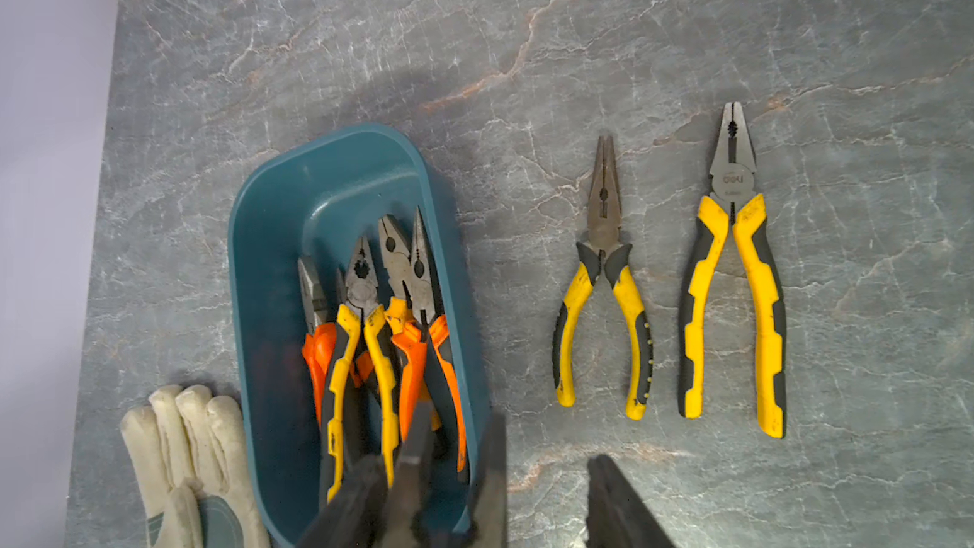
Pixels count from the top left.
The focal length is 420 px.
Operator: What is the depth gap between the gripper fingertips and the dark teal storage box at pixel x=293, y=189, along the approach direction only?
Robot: 24.2 cm.
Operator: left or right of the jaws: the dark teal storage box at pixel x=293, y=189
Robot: Left.
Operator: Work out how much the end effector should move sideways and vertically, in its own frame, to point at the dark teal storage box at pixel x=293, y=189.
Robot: 14.5 cm to the left, 2.2 cm down.
